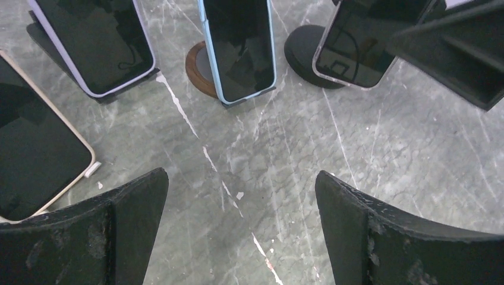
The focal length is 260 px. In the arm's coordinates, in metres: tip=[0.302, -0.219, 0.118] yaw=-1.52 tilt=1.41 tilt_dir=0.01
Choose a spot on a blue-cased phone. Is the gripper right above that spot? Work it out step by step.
Blue-cased phone: at (235, 20)
Going straight down, the gripper lands at: (215, 217)
Offset right in the picture ≈ -0.006 m, after correcting for the viewing angle (in raw pixels, the point is right of the landing spot)
Offset up in the picture ≈ 0.169 m
Picture right, in the arm's axes = (cos(yaw), sin(yaw)) = (cos(-1.52), sin(-1.52)) = (0.051, -0.999)
Picture up, in the arm's axes = (-sin(yaw), cos(yaw)) = (0.999, 0.051)
Move = offset right × picture right + offset up × picture up = -0.006 × (0.051, -0.999) + 0.169 × (0.999, 0.051) = (0.169, 0.015) m
New position = tip + move = (0.302, -0.219) + (0.169, 0.015) = (0.471, -0.204) m
Length of the move = √(0.169² + 0.015²) = 0.170 m
Lined up (within 0.02 m)? 0.170 ≥ 0.02, so no
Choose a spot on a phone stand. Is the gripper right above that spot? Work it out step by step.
Phone stand: at (35, 31)
Going straight down, the gripper lands at: (215, 217)
Offset right in the picture ≈ -0.211 m
Offset up in the picture ≈ 0.182 m
Picture right, in the arm's axes = (cos(yaw), sin(yaw)) = (cos(-1.52), sin(-1.52)) = (0.051, -0.999)
Picture up, in the arm's axes = (-sin(yaw), cos(yaw)) = (0.999, 0.051)
Move = offset right × picture right + offset up × picture up = -0.211 × (0.051, -0.999) + 0.182 × (0.999, 0.051) = (0.171, 0.220) m
New position = tip + move = (0.302, -0.219) + (0.171, 0.220) = (0.473, 0.001) m
Length of the move = √(0.171² + 0.220²) = 0.279 m
Lined up (within 0.02 m)? 0.279 ≥ 0.02, so no
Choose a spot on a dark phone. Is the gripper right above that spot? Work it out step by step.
Dark phone: at (369, 20)
Going straight down, the gripper lands at: (215, 217)
Offset right in the picture ≈ 0.124 m
Offset up in the picture ≈ 0.175 m
Picture right, in the arm's axes = (cos(yaw), sin(yaw)) = (cos(-1.52), sin(-1.52)) = (0.051, -0.999)
Picture up, in the arm's axes = (-sin(yaw), cos(yaw)) = (0.999, 0.051)
Move = offset right × picture right + offset up × picture up = 0.124 × (0.051, -0.999) + 0.175 × (0.999, 0.051) = (0.181, -0.115) m
New position = tip + move = (0.302, -0.219) + (0.181, -0.115) = (0.483, -0.334) m
Length of the move = √(0.181² + (-0.115)²) = 0.214 m
Lined up (within 0.02 m)? 0.214 ≥ 0.02, so no
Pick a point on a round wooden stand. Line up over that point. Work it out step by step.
Round wooden stand: at (198, 70)
Going straight down, the gripper lands at: (215, 217)
Offset right in the picture ≈ -0.035 m
Offset up in the picture ≈ 0.166 m
Picture right, in the arm's axes = (cos(yaw), sin(yaw)) = (cos(-1.52), sin(-1.52)) = (0.051, -0.999)
Picture up, in the arm's axes = (-sin(yaw), cos(yaw)) = (0.999, 0.051)
Move = offset right × picture right + offset up × picture up = -0.035 × (0.051, -0.999) + 0.166 × (0.999, 0.051) = (0.164, 0.043) m
New position = tip + move = (0.302, -0.219) + (0.164, 0.043) = (0.466, -0.176) m
Length of the move = √(0.164² + 0.043²) = 0.170 m
Lined up already (within 0.02 m)? 0.170 ≥ 0.02, so no
